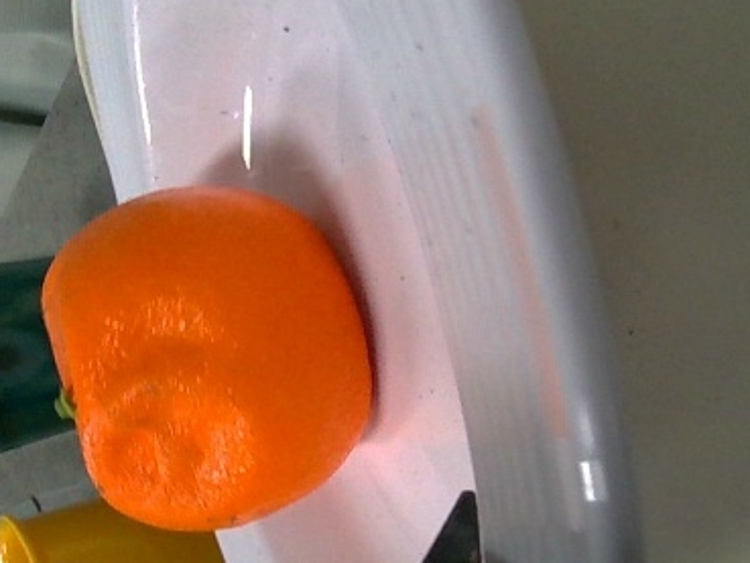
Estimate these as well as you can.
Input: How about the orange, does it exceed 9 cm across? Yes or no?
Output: no
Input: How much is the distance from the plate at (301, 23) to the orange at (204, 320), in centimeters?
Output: 5.8 cm
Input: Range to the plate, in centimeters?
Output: 14.8 cm
